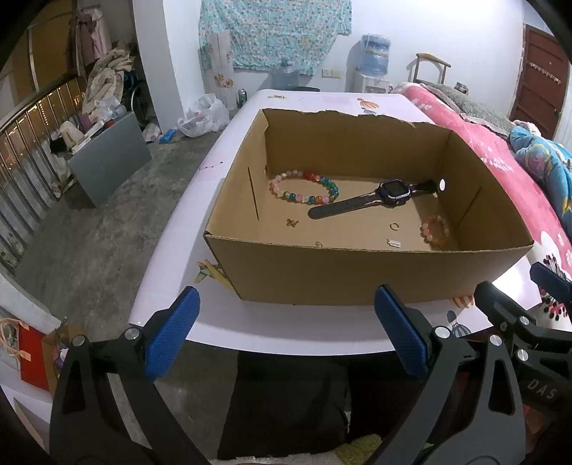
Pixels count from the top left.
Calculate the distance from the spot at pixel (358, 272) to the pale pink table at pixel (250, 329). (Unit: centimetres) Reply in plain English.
Going straight from the spot at pixel (358, 272) to the pale pink table at pixel (250, 329) covers 12.4 cm.
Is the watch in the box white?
No, it's black.
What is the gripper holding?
Nothing.
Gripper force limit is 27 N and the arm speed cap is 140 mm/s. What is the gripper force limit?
The gripper force limit is 27 N.
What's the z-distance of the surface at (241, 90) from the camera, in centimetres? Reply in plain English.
Relative to the camera, the surface at (241, 90) sits at a depth of 172.7 cm.
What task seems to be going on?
Sorting jewelry and a watch in a box.
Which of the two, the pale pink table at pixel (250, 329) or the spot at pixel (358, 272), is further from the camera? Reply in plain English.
Comparing the pale pink table at pixel (250, 329) with the spot at pixel (358, 272), the object at greater depth is the pale pink table.
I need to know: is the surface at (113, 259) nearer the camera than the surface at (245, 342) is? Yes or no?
no
